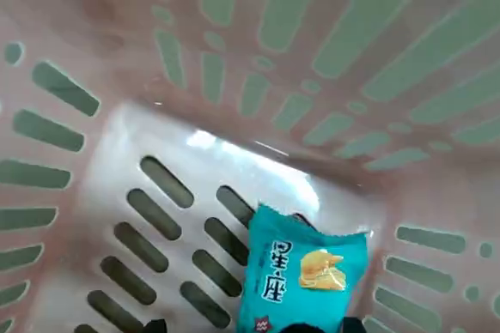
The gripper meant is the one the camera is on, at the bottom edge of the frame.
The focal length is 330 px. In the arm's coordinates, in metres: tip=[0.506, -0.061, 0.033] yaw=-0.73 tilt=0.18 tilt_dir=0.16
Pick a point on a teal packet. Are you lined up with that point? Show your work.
Teal packet: pixel (296, 322)
Spot straight below the gripper: (258, 323)
Gap right in the picture ≈ 0.018 m
Gap up in the picture ≈ 0.000 m
Picture right, in the arm's axes = (cos(yaw), sin(yaw)) = (cos(-0.73), sin(-0.73)) = (0.745, -0.667)
Picture up, in the arm's axes = (-sin(yaw), cos(yaw)) = (0.667, 0.745)
Move = gap right * picture right + gap up * picture up = 0.018 * (0.745, -0.667) + 0.000 * (0.667, 0.745) = (0.013, -0.012) m
Target = tip + move = (0.506, -0.061) + (0.013, -0.012) = (0.519, -0.073) m
Distance to move = sqrt(0.013^2 + (-0.012)^2) = 0.018 m
Lined up (within 0.02 m)? 0.018 < 0.02, so yes
